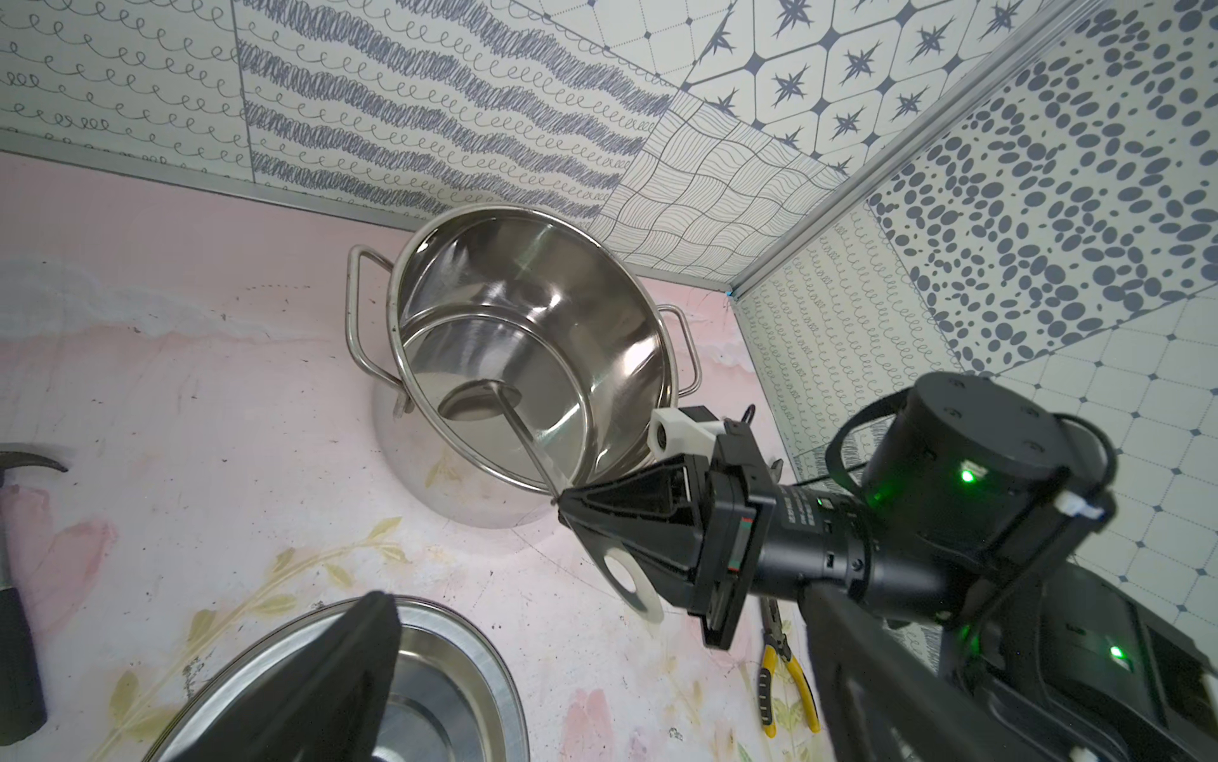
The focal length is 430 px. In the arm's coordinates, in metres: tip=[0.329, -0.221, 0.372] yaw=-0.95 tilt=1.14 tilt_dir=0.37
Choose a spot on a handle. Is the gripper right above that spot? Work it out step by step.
Handle: pixel (353, 319)
Where the gripper would land: (395, 669)
Gap right in the picture ~ -0.092 m
Gap up in the picture ~ 0.167 m
Picture right, in the arm's axes = (cos(yaw), sin(yaw)) = (cos(-0.95), sin(-0.95)) = (0.582, -0.813)
Picture up, in the arm's axes = (-sin(yaw), cos(yaw)) = (0.813, 0.582)
Move = gap right * picture right + gap up * picture up = -0.092 * (0.582, -0.813) + 0.167 * (0.813, 0.582) = (0.082, 0.172) m
New position = tip + move = (0.329, -0.221) + (0.082, 0.172) = (0.411, -0.049) m
Distance to move = sqrt(0.082**2 + 0.172**2) = 0.191 m
Lined up (within 0.02 m)? 0.191 >= 0.02, so no
